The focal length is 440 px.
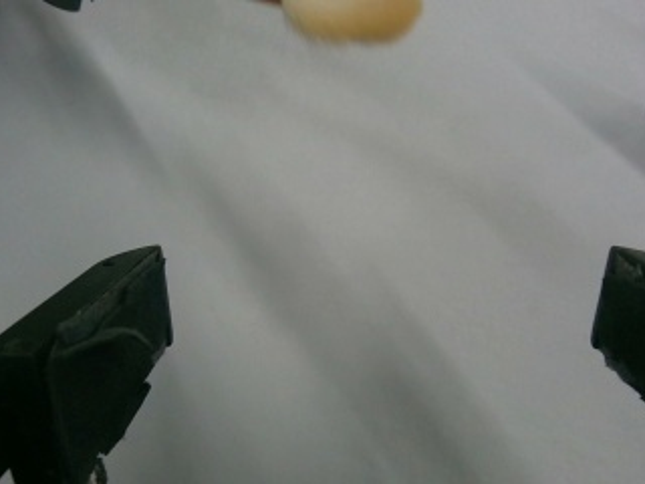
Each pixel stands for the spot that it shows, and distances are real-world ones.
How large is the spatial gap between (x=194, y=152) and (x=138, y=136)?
0.094ft

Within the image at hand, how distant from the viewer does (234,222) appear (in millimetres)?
181

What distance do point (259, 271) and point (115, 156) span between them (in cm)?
8.8

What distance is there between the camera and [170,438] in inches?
5.81

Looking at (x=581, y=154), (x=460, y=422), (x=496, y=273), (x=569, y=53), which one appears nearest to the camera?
(x=460, y=422)

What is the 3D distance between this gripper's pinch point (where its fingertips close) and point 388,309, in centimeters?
5.4

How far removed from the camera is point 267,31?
0.745 feet

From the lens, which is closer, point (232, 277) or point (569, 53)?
point (232, 277)

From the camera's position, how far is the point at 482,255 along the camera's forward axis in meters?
0.17

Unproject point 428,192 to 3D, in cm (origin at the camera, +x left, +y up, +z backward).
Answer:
(-4.4, 2.1, -18.2)

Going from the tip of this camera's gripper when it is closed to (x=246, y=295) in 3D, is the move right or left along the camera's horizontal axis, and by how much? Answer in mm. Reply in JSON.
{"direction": "left", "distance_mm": 41}

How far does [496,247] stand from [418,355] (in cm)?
5.4

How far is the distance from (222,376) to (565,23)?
236mm

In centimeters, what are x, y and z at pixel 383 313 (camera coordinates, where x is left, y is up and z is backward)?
(-2.3, -2.6, -16.1)

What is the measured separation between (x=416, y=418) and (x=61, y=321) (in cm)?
11.7

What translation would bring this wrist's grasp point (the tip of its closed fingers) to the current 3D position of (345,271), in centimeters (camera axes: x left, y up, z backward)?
(0.4, -0.5, -5.7)

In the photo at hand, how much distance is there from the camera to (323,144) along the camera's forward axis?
195mm

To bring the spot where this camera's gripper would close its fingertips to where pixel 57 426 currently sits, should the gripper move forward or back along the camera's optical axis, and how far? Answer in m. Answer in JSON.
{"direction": "back", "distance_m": 0.051}

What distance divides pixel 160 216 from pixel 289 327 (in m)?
0.07

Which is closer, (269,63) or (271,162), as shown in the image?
(271,162)

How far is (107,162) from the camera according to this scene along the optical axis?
19.7 cm

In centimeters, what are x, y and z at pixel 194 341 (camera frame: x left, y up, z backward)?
(4.6, -3.6, -16.1)

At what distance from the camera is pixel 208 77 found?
215 mm

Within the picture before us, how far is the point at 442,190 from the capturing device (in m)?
0.18

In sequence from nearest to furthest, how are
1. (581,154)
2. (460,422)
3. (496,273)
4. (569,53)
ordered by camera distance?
(460,422) < (496,273) < (581,154) < (569,53)

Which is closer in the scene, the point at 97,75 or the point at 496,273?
the point at 496,273

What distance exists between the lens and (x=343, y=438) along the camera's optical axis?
0.14 m
